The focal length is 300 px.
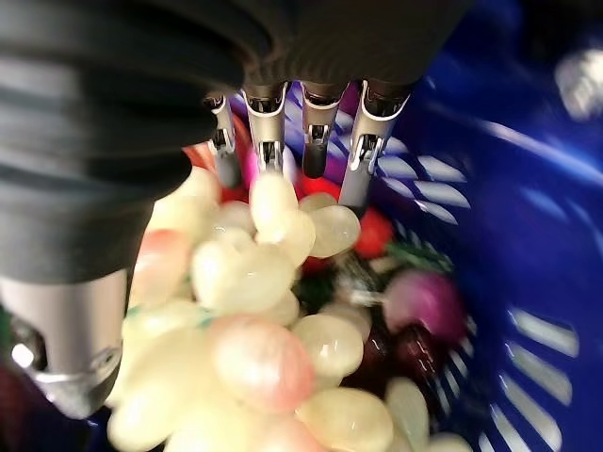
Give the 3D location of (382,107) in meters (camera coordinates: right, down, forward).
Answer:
(0.038, -0.052, 0.119)

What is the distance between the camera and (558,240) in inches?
4.98

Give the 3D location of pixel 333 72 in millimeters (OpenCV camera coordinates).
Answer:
(12, -43, 79)

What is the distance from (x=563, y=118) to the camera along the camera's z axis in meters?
0.103

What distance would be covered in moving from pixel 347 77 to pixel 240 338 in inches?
3.34

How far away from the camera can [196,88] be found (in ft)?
0.178

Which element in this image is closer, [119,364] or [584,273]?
[119,364]

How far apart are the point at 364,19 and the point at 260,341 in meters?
0.090

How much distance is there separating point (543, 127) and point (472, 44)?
0.131ft

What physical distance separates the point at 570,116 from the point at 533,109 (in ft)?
0.038

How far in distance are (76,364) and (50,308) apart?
0.017 meters

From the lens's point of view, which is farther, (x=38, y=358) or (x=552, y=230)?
(x=552, y=230)

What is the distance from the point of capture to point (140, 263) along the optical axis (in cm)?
10.9

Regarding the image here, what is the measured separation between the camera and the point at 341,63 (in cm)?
7.6

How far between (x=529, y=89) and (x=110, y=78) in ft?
0.430

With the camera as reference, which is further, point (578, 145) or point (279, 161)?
point (279, 161)

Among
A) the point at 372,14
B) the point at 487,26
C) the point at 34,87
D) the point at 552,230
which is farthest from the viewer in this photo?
the point at 552,230

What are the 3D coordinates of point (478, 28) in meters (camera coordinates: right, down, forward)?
(0.068, -0.074, 0.105)

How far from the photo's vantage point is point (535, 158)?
0.389ft

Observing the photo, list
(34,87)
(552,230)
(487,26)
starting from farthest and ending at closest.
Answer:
1. (552,230)
2. (487,26)
3. (34,87)

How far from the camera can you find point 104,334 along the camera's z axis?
7.0 cm

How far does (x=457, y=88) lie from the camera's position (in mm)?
125

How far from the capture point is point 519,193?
0.133 meters
